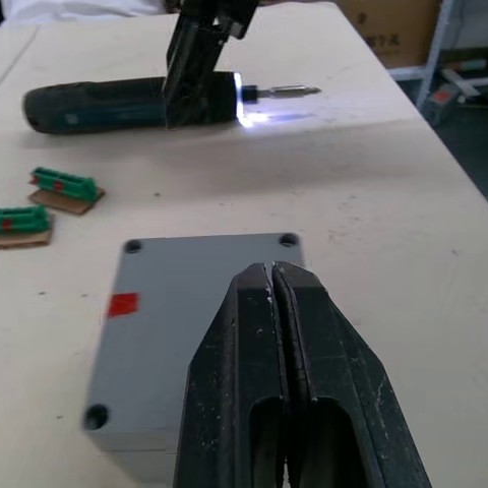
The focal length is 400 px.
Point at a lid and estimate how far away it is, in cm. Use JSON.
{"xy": [169, 305], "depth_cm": 14.5}
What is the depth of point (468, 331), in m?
0.189
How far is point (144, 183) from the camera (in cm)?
28.3
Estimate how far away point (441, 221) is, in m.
0.242
